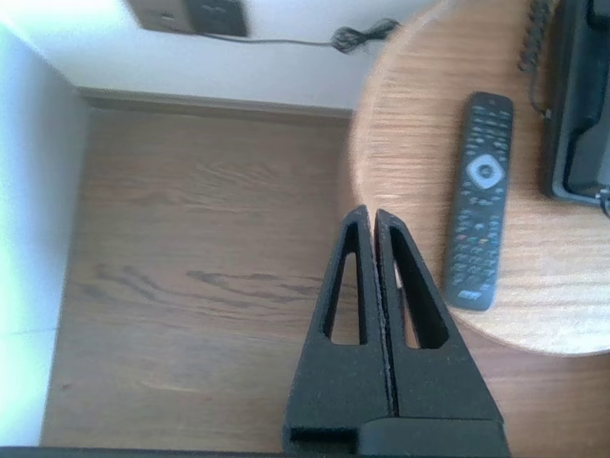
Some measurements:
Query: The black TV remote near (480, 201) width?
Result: 5.0 cm
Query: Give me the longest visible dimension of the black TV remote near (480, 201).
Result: 21.5 cm
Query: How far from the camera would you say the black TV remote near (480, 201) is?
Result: 39.4 cm
